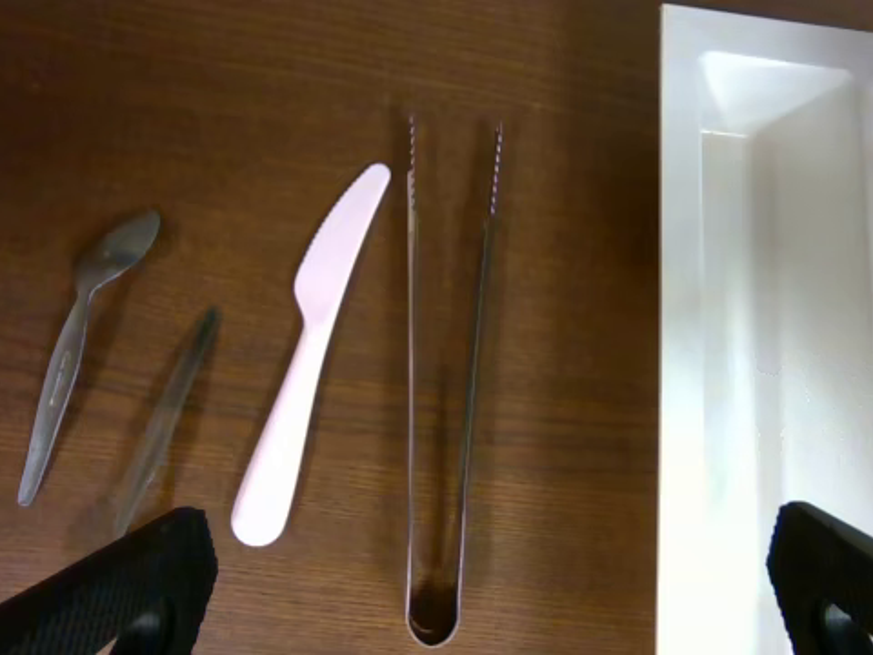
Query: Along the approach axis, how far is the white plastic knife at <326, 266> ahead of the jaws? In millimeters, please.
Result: Around 177 mm forward.
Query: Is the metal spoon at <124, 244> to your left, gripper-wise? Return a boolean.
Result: True
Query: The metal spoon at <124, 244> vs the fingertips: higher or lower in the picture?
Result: The metal spoon at <124, 244> is higher in the picture.
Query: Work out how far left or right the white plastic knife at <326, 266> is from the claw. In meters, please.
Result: 0.075 m to the left, approximately.
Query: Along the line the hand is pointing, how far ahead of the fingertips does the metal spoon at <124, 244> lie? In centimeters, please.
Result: Roughly 17.4 cm.
